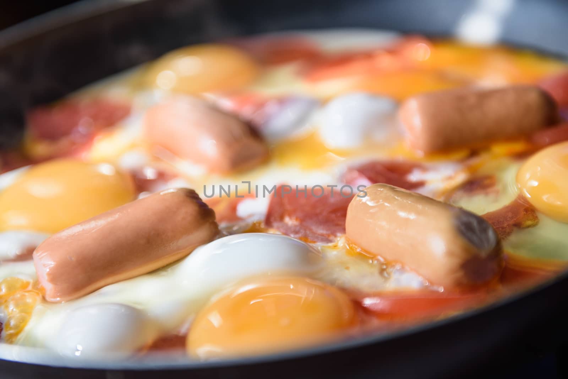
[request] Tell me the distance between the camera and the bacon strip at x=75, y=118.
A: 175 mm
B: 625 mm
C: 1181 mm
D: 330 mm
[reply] D
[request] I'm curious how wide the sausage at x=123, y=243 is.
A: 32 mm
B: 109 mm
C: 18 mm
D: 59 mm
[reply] C
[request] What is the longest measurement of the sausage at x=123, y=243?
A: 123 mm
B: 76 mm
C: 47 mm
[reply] C
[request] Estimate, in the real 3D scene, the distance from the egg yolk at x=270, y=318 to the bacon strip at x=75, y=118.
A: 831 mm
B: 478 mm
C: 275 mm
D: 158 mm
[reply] D
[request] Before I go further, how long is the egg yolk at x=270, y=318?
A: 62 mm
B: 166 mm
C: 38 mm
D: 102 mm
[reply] C
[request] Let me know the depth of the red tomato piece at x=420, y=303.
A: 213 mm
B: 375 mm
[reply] A
